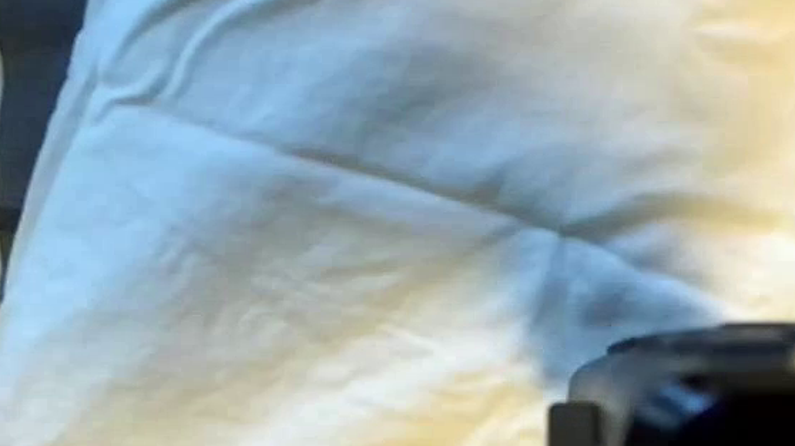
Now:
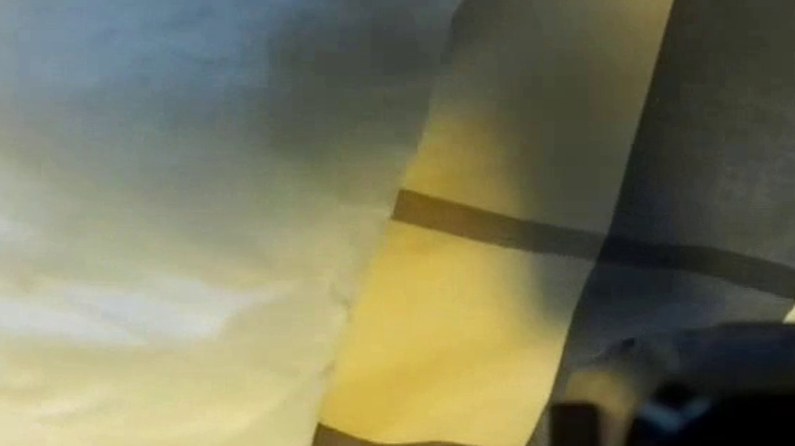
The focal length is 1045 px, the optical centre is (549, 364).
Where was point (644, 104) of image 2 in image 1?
out of view
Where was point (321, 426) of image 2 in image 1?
out of view
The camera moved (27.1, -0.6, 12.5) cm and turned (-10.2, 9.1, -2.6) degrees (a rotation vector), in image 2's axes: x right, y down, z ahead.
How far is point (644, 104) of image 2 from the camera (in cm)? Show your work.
Match in image 1: out of view, so can't triangulate
Depth ≈ 27.1 cm
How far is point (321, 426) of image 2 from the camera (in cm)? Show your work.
Match in image 1: out of view, so can't triangulate
Depth ≈ 31.6 cm
